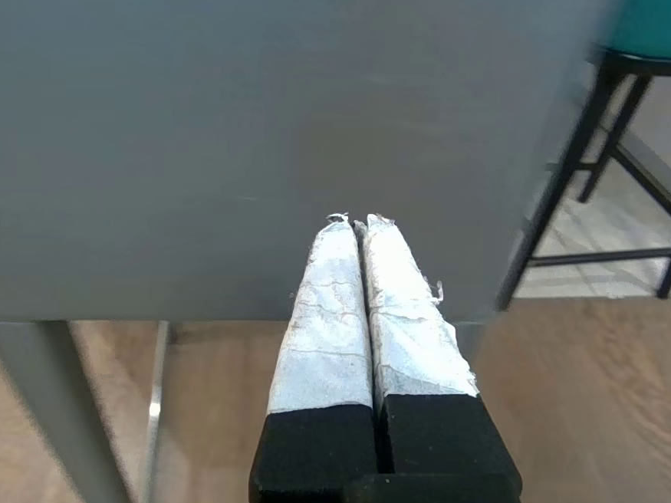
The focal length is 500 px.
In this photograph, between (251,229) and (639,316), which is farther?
(639,316)

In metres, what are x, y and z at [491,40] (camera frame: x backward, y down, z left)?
(-0.230, -0.095, -0.070)

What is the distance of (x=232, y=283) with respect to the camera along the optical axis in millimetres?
320

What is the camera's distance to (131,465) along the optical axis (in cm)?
81.2

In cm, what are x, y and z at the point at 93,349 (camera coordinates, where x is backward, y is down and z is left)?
(-96.1, 19.4, 48.1)

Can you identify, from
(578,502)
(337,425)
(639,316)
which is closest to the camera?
(337,425)

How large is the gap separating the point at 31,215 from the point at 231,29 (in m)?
0.159

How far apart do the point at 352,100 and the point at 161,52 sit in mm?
91

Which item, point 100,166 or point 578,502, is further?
point 578,502

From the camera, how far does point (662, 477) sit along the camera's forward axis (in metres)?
0.878

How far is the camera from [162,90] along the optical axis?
23.3 centimetres

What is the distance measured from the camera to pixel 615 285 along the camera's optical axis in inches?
47.67

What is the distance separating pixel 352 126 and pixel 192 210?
10.2cm

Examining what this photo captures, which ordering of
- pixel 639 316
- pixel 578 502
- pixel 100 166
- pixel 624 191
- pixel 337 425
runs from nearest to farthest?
pixel 337 425, pixel 100 166, pixel 578 502, pixel 639 316, pixel 624 191

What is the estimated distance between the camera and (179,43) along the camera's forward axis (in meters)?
0.220

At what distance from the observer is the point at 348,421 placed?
0.078 meters

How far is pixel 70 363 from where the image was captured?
401 mm

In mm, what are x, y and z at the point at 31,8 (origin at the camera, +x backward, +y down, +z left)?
(-206, -103, 129)

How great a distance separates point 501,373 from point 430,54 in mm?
894

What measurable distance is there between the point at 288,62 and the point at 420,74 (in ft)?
0.203

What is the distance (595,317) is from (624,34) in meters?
0.617

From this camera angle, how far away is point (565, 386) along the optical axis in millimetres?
1000

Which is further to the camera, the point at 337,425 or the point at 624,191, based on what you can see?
the point at 624,191
